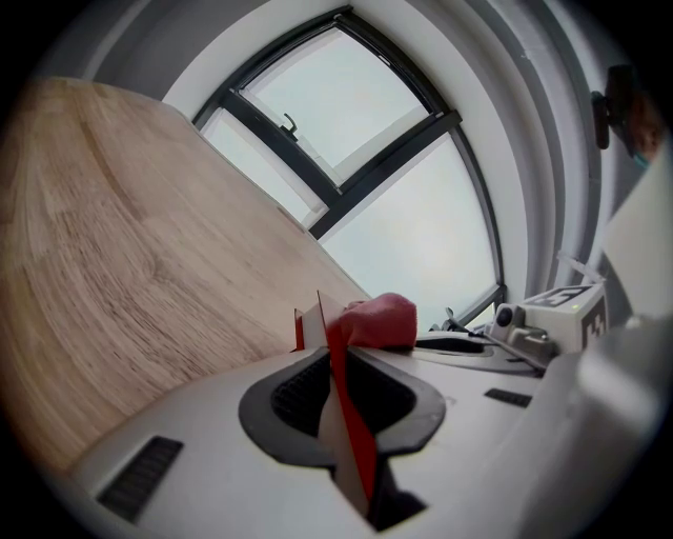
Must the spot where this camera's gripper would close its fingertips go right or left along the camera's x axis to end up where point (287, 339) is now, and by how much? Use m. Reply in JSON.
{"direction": "left", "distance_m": 0.061}

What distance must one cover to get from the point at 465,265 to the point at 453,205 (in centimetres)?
51.8

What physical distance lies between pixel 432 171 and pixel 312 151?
2.308 ft

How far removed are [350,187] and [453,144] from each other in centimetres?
75.2

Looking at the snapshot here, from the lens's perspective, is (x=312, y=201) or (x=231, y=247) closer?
(x=231, y=247)

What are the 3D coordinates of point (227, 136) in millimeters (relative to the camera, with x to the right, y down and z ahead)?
(-578, -705, 605)

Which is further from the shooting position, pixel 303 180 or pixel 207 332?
pixel 303 180

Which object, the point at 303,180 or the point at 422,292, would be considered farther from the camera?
the point at 422,292

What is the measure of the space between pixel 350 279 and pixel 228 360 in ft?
1.597

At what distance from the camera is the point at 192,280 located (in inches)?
4.49

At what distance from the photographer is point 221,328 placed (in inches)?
4.37

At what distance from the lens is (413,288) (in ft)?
3.693

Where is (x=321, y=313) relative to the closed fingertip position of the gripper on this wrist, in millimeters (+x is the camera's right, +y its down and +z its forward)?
(-20, -14, 23)

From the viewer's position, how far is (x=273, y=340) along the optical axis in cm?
14.7

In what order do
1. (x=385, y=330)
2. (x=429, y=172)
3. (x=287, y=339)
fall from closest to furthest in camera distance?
1. (x=385, y=330)
2. (x=287, y=339)
3. (x=429, y=172)

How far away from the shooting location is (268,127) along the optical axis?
0.589 m

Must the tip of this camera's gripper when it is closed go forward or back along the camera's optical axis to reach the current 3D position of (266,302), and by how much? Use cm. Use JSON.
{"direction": "forward", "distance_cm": 6.5}

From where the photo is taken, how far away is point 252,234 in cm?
24.8

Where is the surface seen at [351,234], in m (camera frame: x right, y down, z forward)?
(0.098, -0.199, 0.928)

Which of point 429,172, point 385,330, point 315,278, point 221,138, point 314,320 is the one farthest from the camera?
point 429,172

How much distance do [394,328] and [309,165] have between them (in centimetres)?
82.1

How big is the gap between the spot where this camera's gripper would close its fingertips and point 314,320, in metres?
0.036

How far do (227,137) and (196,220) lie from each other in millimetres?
882

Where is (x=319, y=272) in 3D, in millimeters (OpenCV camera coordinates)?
(-38, 11, 373)

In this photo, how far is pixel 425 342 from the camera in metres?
0.119

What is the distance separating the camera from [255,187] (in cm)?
40.7

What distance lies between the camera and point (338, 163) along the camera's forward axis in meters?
0.754
